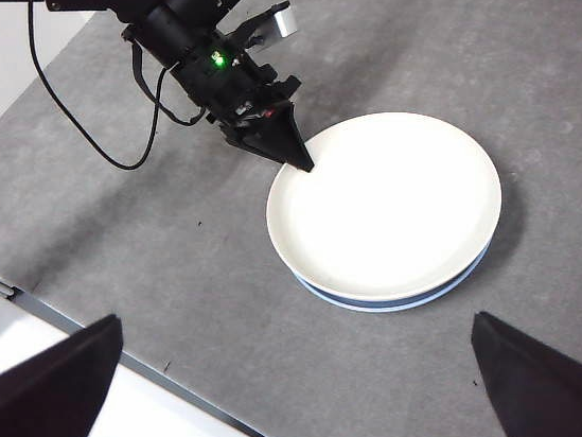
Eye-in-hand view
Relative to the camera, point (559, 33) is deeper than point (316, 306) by 7.1 cm.
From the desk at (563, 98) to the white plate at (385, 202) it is 20.6 cm.
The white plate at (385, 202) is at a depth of 45.2 cm.
